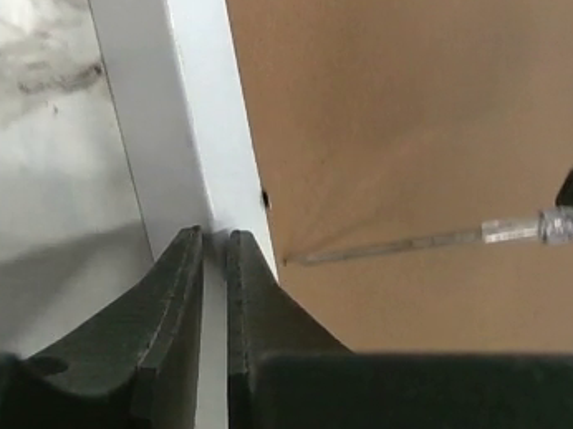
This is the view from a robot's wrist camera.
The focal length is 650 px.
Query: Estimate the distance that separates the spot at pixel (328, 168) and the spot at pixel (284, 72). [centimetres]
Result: Roughly 3.4 centimetres.
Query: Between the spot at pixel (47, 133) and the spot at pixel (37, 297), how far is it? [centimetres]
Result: 3.6 centimetres
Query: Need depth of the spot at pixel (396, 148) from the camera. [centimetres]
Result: I'd say 22.3 centimetres.
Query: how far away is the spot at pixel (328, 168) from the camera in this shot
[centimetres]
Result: It's about 19.2 centimetres away.
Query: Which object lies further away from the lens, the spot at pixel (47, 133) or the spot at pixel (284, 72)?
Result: The spot at pixel (284, 72) lies farther out.
